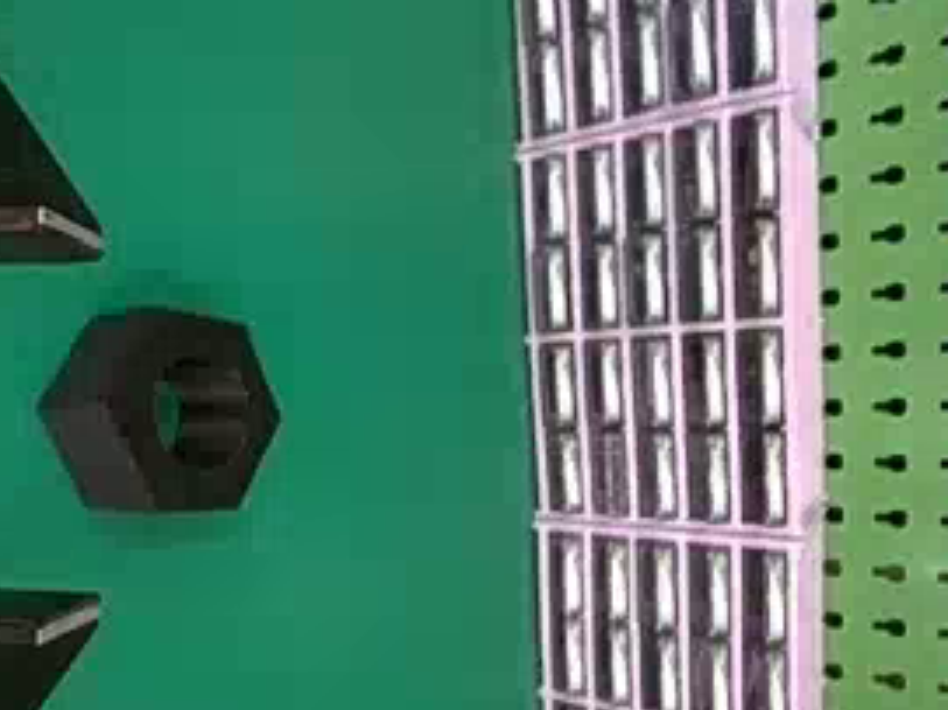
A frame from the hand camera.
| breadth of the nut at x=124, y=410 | 0.102 metres |
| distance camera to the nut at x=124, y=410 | 0.295 metres |
